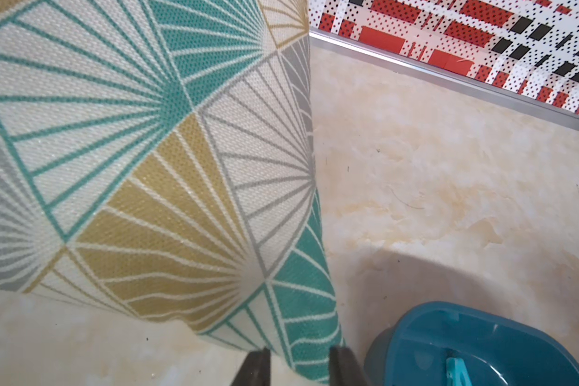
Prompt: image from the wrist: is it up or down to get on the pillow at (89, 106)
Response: up

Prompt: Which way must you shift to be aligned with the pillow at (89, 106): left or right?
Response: left

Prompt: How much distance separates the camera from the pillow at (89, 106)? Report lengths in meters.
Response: 0.122 metres

